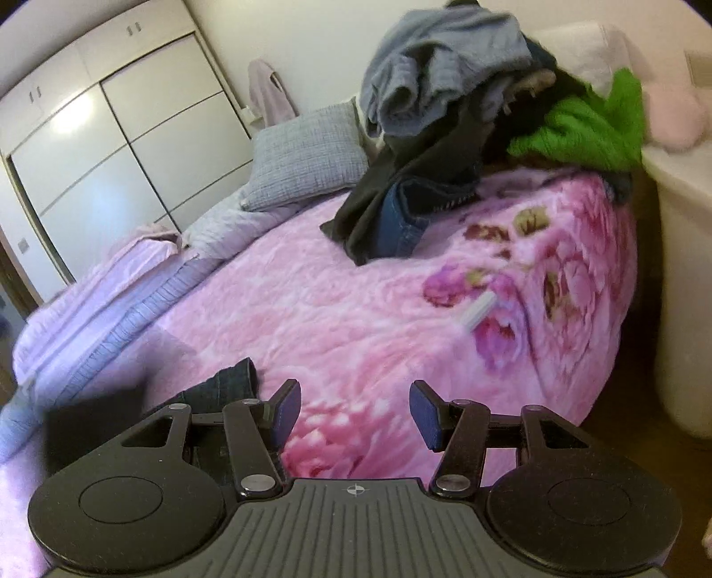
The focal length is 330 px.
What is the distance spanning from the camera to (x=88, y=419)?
1.784ft

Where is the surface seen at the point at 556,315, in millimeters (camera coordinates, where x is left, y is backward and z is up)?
(-240, -352, -4)

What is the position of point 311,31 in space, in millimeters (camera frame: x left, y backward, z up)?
(214, -1094, 1263)

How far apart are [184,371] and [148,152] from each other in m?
2.093

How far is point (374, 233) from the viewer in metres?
0.445

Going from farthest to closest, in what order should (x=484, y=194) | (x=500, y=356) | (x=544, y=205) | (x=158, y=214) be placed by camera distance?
(x=158, y=214)
(x=484, y=194)
(x=544, y=205)
(x=500, y=356)

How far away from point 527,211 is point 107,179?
2.435 metres

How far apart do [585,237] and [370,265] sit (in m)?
0.302

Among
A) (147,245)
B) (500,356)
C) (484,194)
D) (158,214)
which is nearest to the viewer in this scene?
(500,356)

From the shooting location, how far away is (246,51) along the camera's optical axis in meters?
1.459

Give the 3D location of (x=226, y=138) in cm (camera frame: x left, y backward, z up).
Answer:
(95.1, -203.2, 124.4)

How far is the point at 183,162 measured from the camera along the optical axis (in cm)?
192.4

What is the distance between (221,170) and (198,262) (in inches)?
63.18

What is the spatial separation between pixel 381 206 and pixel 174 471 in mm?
409

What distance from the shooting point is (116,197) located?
173.0cm

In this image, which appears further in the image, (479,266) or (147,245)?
(147,245)

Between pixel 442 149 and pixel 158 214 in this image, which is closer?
pixel 442 149

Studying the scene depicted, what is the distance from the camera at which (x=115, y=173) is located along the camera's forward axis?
1.669 meters

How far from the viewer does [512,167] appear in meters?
0.424

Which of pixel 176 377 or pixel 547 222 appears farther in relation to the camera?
pixel 176 377

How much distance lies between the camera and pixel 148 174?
5.943ft

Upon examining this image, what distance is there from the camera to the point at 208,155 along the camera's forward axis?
2.005 m

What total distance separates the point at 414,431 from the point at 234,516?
0.249 m
